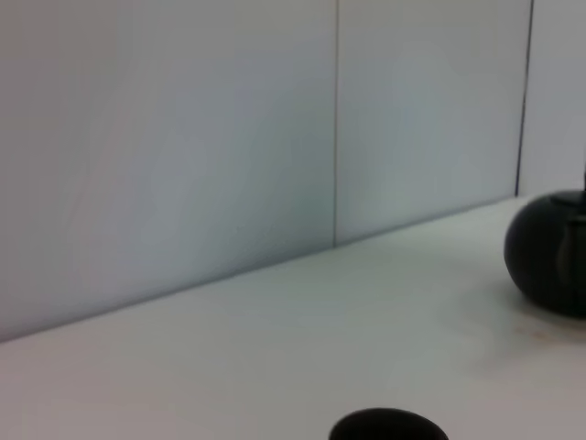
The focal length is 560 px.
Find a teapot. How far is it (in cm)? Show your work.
Pixel: (554, 266)
Edge pixels: (544, 195), (544, 308)
Apparent size = 308 − 195 = 113 px
True size ≈ 9.0 cm
Distance from the camera = focal length × true size / apparent size = 560 × 9.0 / 113 = 44.6 cm
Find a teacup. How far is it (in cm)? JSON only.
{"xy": [389, 426], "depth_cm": 24.9}
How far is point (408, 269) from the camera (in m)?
0.562
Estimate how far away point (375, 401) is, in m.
0.326
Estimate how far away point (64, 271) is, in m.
0.456
